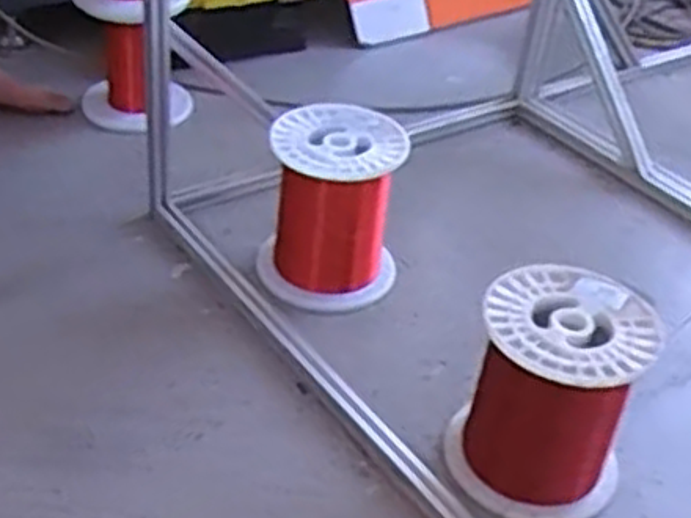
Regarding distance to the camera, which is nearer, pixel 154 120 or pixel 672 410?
pixel 672 410

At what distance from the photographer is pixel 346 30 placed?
6.801 feet

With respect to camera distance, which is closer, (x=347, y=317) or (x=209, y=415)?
(x=209, y=415)

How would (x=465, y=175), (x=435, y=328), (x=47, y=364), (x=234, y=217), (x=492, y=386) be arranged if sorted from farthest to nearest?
(x=465, y=175) > (x=234, y=217) > (x=435, y=328) > (x=47, y=364) > (x=492, y=386)

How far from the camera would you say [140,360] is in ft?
4.326

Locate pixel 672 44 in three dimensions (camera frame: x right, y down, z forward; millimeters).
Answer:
(724, -475, 2249)

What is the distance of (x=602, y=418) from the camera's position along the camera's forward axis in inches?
43.19

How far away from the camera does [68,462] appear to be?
116.1 centimetres

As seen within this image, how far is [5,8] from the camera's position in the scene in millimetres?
1854

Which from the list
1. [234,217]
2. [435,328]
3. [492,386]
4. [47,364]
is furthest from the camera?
[234,217]

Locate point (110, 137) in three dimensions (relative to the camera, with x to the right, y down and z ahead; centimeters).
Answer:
(-40.4, -21.0, 165.8)

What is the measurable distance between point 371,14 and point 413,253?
29.71 inches

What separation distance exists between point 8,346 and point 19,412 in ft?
0.423

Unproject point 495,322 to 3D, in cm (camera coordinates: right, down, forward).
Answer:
(16.4, 7.0, 108.6)

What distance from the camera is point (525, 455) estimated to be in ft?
3.737

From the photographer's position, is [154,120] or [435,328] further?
[154,120]

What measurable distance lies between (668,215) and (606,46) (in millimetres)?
455

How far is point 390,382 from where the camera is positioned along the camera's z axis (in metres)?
1.314

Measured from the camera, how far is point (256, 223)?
1.558 m

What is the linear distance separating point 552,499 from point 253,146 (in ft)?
2.691

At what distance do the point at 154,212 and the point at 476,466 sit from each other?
67.1 centimetres

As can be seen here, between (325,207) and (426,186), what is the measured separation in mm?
380

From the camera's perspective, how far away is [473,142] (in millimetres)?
1833
